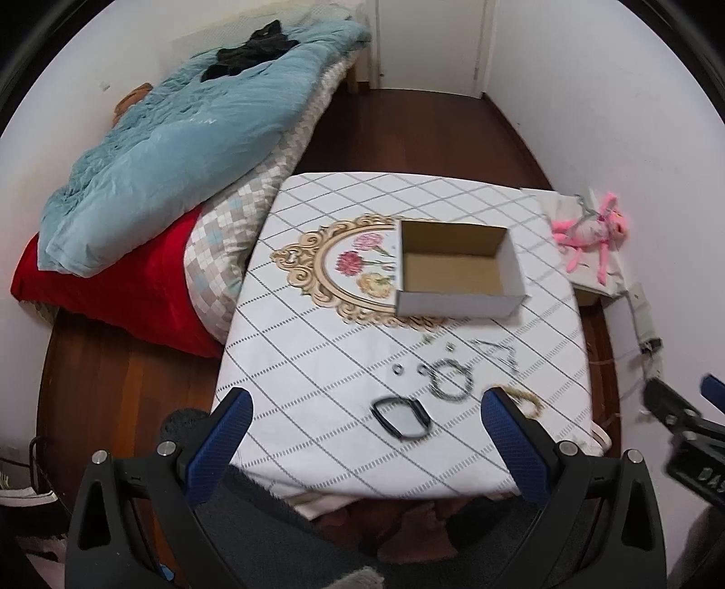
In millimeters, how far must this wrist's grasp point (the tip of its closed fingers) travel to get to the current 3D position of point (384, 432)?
223

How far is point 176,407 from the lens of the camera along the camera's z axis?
29.57 inches

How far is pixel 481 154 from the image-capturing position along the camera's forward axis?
1284 mm

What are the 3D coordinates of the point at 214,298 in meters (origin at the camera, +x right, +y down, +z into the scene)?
(-0.264, -0.016, 0.436)

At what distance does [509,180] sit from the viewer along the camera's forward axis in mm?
1185

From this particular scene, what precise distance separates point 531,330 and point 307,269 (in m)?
0.360

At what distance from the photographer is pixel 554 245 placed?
1.435ft

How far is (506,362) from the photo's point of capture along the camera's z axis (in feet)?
1.143

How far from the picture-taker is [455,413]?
0.323 metres

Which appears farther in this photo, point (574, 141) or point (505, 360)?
point (574, 141)

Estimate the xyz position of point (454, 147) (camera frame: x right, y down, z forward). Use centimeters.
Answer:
(49.5, -89.9, 130.9)

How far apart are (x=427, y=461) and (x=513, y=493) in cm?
15.9

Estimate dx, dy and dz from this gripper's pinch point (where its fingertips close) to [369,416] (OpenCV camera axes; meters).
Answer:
(0.005, 0.099, 0.197)

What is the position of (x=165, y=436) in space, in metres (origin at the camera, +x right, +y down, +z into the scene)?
(-0.299, 0.192, 0.303)

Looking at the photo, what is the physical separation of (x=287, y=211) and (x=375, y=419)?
39.4cm

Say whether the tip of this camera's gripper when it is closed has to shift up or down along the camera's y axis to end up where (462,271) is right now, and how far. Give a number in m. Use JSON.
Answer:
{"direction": "up", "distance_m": 0.092}

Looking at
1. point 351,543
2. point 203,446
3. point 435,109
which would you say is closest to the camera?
point 203,446

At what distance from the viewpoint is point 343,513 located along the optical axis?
58.0 centimetres

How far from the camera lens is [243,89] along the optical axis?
0.495 m

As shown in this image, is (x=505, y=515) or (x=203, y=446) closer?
(x=203, y=446)

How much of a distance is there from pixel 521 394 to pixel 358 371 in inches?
9.00

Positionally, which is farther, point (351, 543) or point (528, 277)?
point (351, 543)

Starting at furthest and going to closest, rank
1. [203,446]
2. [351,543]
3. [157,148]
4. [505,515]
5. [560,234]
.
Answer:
[560,234] > [351,543] > [157,148] > [505,515] > [203,446]

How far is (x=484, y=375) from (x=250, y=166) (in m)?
0.599

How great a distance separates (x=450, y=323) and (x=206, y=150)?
53.2 centimetres

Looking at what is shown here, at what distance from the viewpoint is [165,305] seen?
1.540ft

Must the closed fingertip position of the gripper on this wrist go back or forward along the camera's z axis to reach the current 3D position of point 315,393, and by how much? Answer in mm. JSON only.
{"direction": "forward", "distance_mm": 211}
